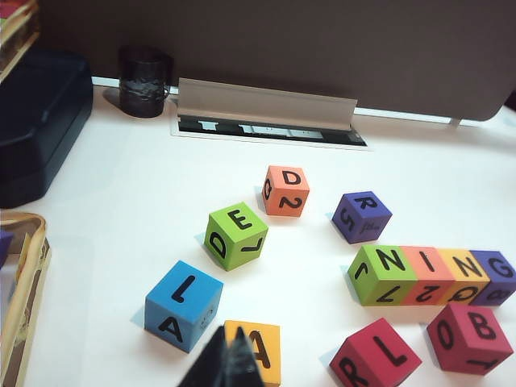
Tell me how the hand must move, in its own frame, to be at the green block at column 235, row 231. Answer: Left: 2.5 centimetres, down: 15.2 centimetres, forward: 26.8 centimetres.
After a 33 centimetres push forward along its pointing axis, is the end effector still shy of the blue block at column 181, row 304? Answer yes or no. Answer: No.
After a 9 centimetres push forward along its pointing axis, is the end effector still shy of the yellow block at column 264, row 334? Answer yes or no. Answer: Yes.
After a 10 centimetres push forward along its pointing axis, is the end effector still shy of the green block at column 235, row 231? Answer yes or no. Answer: Yes.
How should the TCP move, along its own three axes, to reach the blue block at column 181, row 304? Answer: Left: 6.5 centimetres, down: 16.0 centimetres, forward: 16.8 centimetres.
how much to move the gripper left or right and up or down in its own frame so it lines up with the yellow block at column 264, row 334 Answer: Right: 0.7 centimetres, down: 17.9 centimetres.
